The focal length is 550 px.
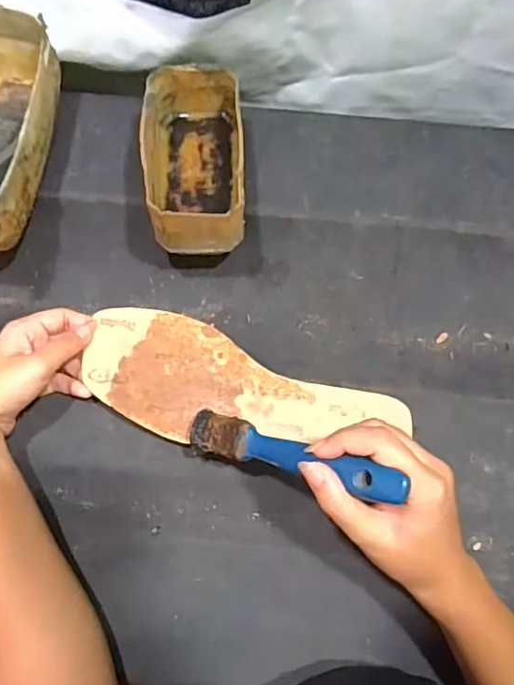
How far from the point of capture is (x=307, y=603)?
0.372 meters

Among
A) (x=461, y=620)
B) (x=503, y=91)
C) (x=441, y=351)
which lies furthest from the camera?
(x=503, y=91)

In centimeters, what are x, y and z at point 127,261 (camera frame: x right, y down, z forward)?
(-11.3, -6.7, 47.8)

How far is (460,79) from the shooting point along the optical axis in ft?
2.279

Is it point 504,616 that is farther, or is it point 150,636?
point 150,636

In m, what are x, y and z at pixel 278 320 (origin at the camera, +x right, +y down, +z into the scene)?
(0.017, -0.016, 0.475)

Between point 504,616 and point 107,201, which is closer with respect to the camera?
point 504,616

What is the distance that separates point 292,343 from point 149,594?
22.6cm

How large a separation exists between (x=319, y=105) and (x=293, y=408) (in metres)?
0.493

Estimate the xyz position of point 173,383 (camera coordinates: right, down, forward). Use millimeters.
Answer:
(-62, 33, 399)

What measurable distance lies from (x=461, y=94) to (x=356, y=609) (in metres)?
0.624

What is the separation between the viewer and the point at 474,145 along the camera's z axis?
18.81 inches

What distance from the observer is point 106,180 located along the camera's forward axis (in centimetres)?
47.0

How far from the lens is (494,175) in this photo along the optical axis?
0.474 m

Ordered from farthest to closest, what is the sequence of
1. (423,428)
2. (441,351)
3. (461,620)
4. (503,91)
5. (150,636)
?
(503,91)
(441,351)
(423,428)
(150,636)
(461,620)

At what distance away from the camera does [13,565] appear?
1.078 feet

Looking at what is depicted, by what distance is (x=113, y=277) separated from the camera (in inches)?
18.89

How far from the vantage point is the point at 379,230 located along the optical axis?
0.467 m

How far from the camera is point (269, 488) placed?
0.396 metres

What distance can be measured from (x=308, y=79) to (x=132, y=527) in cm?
58.3

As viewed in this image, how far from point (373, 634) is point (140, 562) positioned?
172 millimetres

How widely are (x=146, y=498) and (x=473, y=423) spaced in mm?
252

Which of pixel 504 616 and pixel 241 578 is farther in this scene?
pixel 241 578
